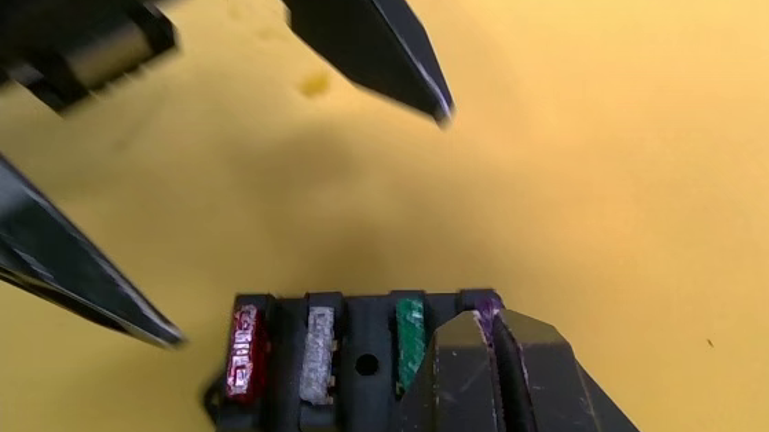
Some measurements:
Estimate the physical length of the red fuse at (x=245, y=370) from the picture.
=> 23 millimeters.
